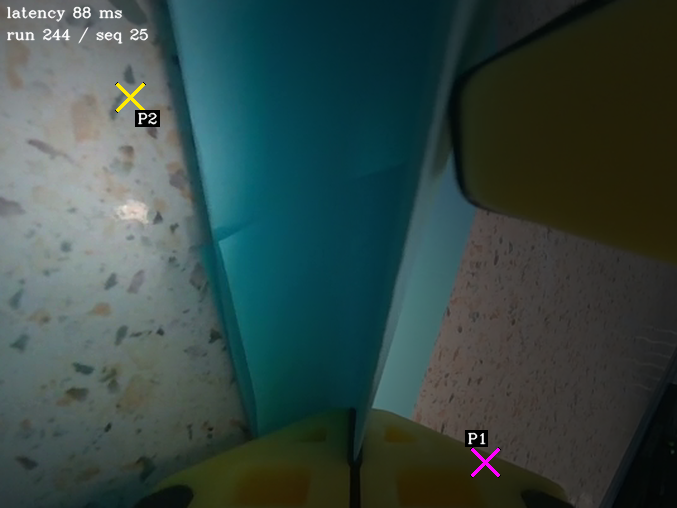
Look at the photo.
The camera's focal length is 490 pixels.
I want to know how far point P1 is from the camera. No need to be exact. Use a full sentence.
In this image, the depth of point P1 is roughly 7cm.
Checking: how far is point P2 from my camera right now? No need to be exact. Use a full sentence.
The distance from the camera to point P2 is 6cm.
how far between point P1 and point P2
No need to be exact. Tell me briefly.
Straight-line distance, point P1 to point P2: 7cm.
